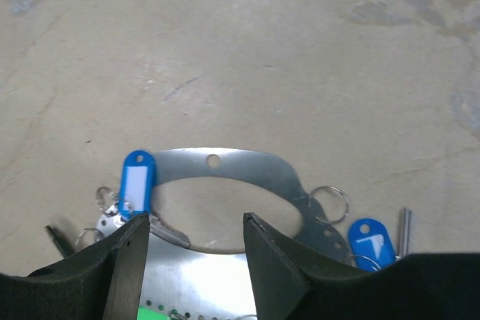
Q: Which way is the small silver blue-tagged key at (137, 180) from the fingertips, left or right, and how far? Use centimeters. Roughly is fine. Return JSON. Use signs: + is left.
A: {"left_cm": 4}
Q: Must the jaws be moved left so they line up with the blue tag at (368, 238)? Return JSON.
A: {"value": false}
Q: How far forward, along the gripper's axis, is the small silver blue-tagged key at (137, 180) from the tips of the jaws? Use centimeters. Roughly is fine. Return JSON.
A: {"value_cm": 5}
